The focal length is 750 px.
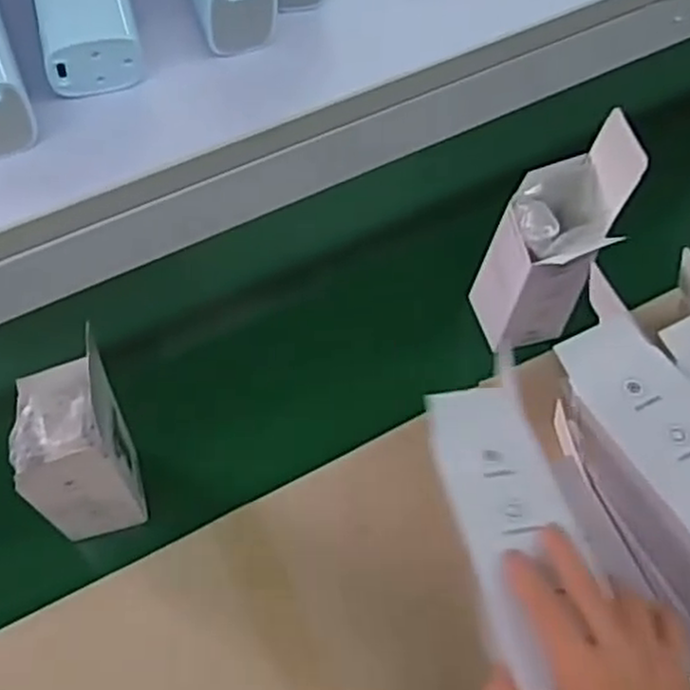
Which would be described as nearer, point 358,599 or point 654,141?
point 358,599

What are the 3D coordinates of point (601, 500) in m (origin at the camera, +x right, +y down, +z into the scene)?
(0.201, 0.122, 0.653)

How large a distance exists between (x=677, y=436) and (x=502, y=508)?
12.3cm

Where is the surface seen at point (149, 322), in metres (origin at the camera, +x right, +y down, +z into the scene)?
(-0.207, -0.024, 0.769)

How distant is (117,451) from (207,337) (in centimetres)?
21.5

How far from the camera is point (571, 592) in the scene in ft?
1.518

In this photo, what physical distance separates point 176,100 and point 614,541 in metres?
0.501

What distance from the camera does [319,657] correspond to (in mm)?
687

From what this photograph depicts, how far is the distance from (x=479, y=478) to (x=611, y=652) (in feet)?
0.415

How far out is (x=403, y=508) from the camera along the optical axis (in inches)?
28.30

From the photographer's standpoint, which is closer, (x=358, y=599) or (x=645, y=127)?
(x=358, y=599)

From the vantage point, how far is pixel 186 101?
0.315 m

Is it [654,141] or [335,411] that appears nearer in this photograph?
[335,411]

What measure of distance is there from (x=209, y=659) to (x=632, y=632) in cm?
38.5

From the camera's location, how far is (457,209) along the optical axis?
82.0 centimetres

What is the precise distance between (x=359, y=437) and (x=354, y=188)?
0.260 m

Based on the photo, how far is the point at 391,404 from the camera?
0.761 metres

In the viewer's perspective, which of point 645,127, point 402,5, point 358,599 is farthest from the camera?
point 645,127

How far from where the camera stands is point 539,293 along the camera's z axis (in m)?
0.710

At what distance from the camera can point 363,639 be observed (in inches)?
27.18

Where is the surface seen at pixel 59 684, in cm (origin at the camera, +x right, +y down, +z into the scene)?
(-24.3, 28.6, 63.2)

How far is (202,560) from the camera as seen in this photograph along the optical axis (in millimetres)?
706

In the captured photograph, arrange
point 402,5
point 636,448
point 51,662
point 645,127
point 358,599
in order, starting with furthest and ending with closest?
1. point 645,127
2. point 358,599
3. point 51,662
4. point 636,448
5. point 402,5
